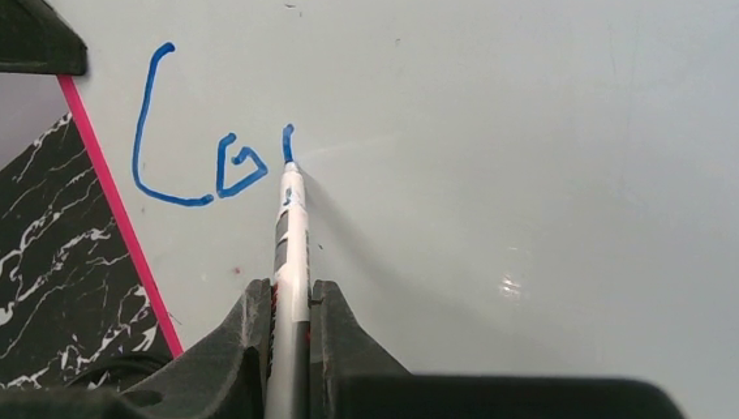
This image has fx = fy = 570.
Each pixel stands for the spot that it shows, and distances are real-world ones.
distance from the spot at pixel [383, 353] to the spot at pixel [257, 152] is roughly twelve centimetres
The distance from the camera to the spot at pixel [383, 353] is nine centimetres.
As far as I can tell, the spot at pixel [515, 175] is eighteen centimetres from the camera.
